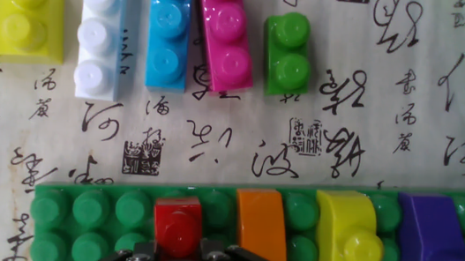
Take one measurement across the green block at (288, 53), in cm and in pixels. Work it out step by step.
True size ≈ 3.2 cm
Edge pixels: (265, 53), (306, 53)
Size in the image = 306 - 265 = 41 px
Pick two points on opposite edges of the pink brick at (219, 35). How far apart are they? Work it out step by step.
True size ≈ 3.1 cm
Edge pixels: (204, 37), (246, 33)
Size in the image = √((246 - 204)² + (37 - 33)²) = 42 px
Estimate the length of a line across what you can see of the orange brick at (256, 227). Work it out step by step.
True size ≈ 3.3 cm
Edge pixels: (237, 228), (284, 227)
Size in the image = √((284 - 237)² + (228 - 227)²) = 47 px
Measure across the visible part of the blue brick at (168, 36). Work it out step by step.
True size ≈ 2.9 cm
Edge pixels: (149, 35), (188, 38)
Size in the image = √((188 - 149)² + (38 - 35)²) = 39 px
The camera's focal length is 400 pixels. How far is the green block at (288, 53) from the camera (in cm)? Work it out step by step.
Depth = focal length · true size / size in the image = 400 · 3.2 / 41 = 31.2 cm
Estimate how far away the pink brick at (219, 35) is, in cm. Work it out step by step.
Depth = focal length · true size / size in the image = 400 · 3.1 / 42 = 29.5 cm
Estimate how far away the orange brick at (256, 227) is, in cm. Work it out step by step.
Depth = focal length · true size / size in the image = 400 · 3.3 / 47 = 28.1 cm
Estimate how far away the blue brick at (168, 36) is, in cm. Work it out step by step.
Depth = focal length · true size / size in the image = 400 · 2.9 / 39 = 29.7 cm
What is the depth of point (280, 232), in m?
0.285
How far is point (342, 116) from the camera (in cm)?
33.9
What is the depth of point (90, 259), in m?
0.296
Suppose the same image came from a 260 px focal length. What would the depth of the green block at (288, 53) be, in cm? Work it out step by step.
Depth = focal length · true size / size in the image = 260 · 3.2 / 41 = 20.3 cm
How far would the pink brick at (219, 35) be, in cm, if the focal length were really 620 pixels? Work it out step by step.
Depth = focal length · true size / size in the image = 620 · 3.1 / 42 = 45.8 cm
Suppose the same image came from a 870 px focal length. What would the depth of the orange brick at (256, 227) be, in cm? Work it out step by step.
Depth = focal length · true size / size in the image = 870 · 3.3 / 47 = 61.1 cm
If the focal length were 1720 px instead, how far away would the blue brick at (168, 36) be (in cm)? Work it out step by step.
Depth = focal length · true size / size in the image = 1720 · 2.9 / 39 = 127.9 cm
